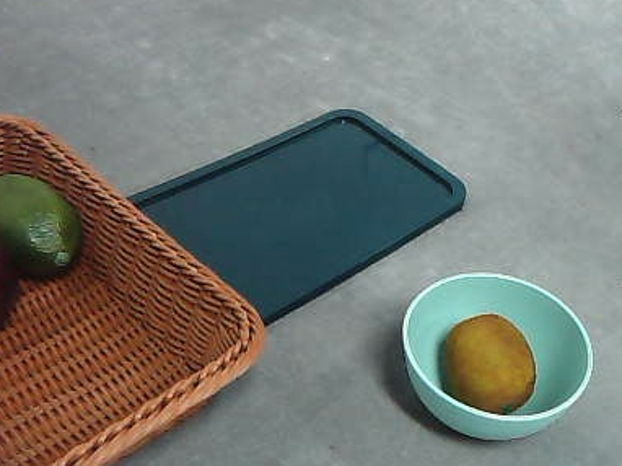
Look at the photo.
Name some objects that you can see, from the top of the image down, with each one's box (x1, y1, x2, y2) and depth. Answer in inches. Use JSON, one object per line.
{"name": "dark green tray", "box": [132, 109, 466, 323], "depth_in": 23.1}
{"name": "mint green bowl", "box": [402, 272, 593, 440], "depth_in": 19.4}
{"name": "orange-brown fruit", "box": [443, 313, 536, 414], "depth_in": 18.2}

